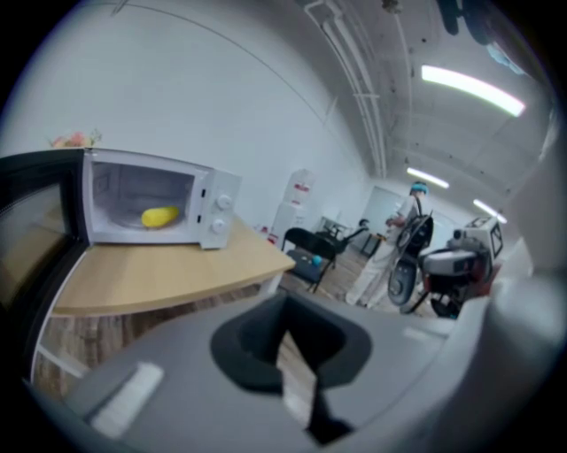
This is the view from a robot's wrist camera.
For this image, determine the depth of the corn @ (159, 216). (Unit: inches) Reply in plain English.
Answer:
The estimated depth of the corn @ (159, 216) from the camera is 11.3 inches.
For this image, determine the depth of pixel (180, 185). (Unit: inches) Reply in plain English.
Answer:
The estimated depth of pixel (180, 185) from the camera is 18.5 inches.
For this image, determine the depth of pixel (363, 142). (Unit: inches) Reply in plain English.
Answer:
The estimated depth of pixel (363, 142) from the camera is 113.0 inches.
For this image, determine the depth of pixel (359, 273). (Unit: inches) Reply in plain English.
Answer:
The estimated depth of pixel (359, 273) from the camera is 100.5 inches.
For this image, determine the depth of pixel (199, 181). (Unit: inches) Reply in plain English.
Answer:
The estimated depth of pixel (199, 181) from the camera is 12.3 inches.
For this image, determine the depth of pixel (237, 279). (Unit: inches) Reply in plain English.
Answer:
The estimated depth of pixel (237, 279) from the camera is 13.1 inches.
